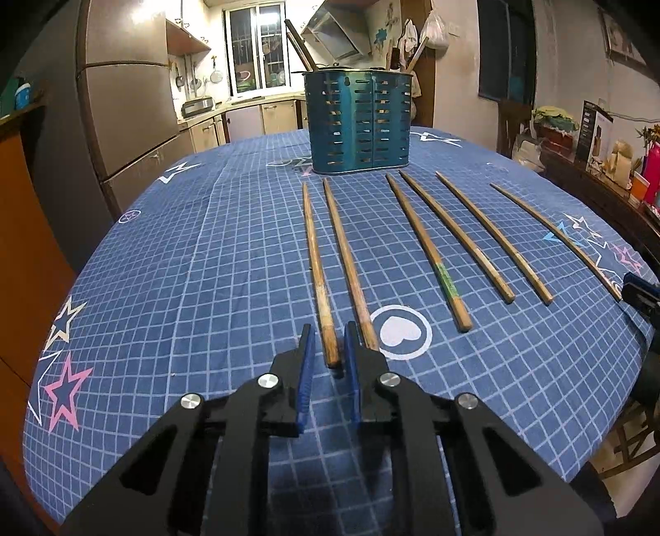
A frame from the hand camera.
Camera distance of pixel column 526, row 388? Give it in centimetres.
Estimated at 9.2 cm.
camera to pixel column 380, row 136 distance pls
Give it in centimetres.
Depth: 29.4 cm.
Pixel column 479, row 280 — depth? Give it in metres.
Roughly 0.155 m from the viewpoint.
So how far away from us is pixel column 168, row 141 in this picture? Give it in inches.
It's roughly 29.5 in from the lens.
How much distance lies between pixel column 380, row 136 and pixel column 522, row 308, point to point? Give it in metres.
Straight line: 0.265 m.
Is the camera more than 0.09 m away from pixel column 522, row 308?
yes
